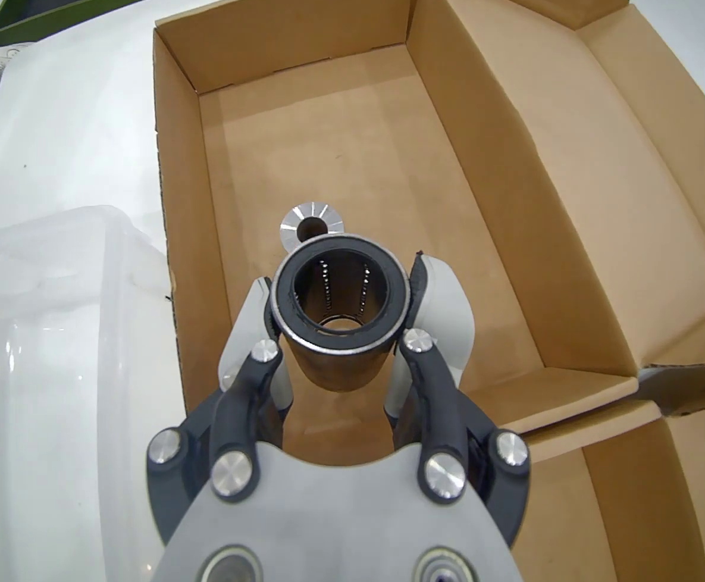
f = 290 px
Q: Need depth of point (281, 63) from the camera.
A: About 23.8 centimetres
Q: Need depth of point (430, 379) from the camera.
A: About 7.8 centimetres
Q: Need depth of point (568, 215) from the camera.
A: About 14.0 centimetres
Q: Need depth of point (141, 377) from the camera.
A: About 12.4 centimetres
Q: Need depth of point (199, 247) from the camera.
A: About 18.3 centimetres
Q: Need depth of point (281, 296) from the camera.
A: About 10.3 centimetres
